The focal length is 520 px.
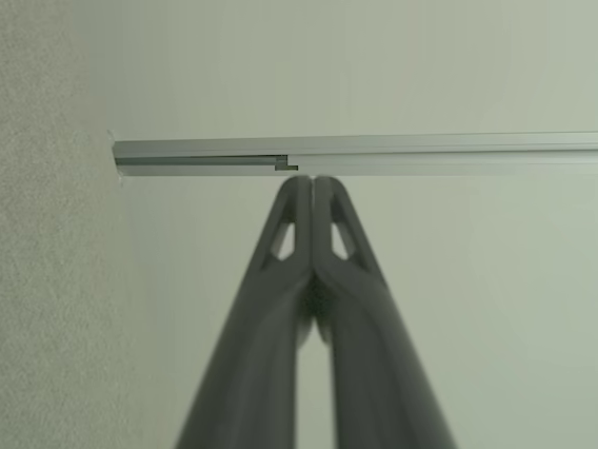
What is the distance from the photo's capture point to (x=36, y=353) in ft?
0.972

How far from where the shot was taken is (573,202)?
2.286 ft

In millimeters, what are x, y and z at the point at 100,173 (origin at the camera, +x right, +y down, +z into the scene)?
(-147, -39, 389)

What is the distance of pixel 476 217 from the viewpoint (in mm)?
713

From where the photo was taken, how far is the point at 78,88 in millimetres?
352

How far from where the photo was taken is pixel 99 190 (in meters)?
0.390

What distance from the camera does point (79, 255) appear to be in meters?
0.352

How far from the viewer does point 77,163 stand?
0.348 m

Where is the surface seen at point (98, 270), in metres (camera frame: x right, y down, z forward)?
(-0.143, 0.032, 0.385)

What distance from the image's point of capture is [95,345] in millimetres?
376

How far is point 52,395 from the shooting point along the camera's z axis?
31.4 centimetres

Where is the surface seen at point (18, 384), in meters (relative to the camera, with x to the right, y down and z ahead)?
(-0.142, 0.081, 0.280)
